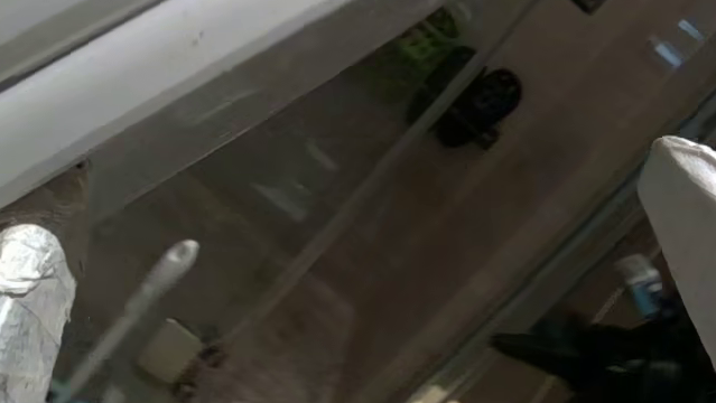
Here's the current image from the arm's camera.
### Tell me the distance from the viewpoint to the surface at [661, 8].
1.49 m

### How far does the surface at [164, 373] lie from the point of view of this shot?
0.83 m

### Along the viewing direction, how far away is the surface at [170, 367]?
0.83 m

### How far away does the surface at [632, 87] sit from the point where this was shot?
1.53 m

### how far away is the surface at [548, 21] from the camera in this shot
1.53 m

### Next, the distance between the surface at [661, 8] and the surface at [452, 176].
0.54 m

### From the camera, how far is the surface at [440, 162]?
1.65 m

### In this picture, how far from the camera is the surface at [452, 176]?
1.65 m

